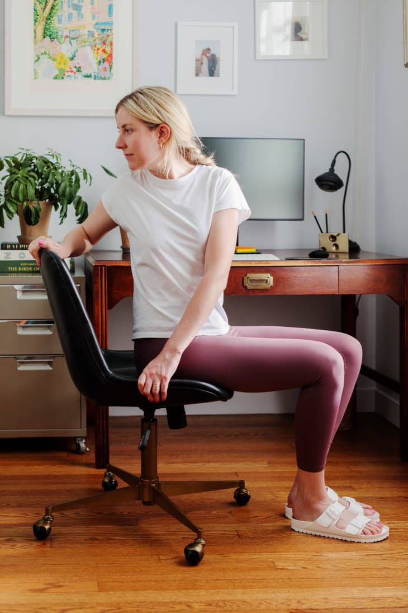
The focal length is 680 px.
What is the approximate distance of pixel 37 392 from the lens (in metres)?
2.44

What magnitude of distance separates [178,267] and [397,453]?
1280 millimetres

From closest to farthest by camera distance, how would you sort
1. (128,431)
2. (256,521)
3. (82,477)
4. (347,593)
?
1. (347,593)
2. (256,521)
3. (82,477)
4. (128,431)

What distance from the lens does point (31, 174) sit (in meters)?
2.49

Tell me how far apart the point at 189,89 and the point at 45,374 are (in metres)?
1.35

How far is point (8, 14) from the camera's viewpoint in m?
2.79

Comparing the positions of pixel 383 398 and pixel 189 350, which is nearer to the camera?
pixel 189 350

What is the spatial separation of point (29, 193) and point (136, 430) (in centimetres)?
103

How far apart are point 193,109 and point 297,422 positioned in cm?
166

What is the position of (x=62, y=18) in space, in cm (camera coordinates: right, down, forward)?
(-59, -119, 282)

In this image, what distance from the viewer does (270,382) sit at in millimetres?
1688

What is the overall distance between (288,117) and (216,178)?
53.5 inches

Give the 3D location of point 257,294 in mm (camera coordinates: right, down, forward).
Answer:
(183, -40, 2301)

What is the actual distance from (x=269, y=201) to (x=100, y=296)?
2.85 ft

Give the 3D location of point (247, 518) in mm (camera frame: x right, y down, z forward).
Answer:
(123, 591, 1900)

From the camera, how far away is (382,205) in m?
2.94

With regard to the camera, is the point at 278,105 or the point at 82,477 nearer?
the point at 82,477

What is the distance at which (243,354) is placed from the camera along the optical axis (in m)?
1.67

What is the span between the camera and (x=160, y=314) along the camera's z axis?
170 cm

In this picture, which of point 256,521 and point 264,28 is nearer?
point 256,521

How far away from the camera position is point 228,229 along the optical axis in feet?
5.55

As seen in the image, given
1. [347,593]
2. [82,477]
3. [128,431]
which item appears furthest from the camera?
[128,431]

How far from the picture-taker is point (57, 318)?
5.54ft
